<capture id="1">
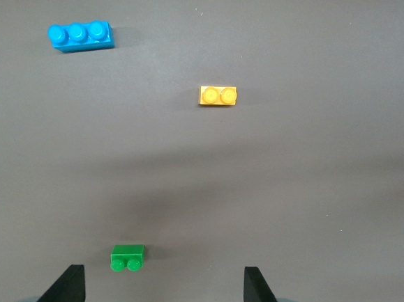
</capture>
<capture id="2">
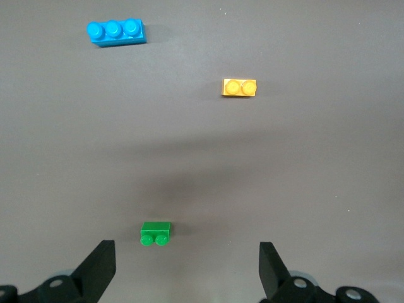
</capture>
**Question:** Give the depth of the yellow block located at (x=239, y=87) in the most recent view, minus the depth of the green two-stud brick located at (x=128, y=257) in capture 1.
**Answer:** -8.3cm

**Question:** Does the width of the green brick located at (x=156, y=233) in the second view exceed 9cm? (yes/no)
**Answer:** no

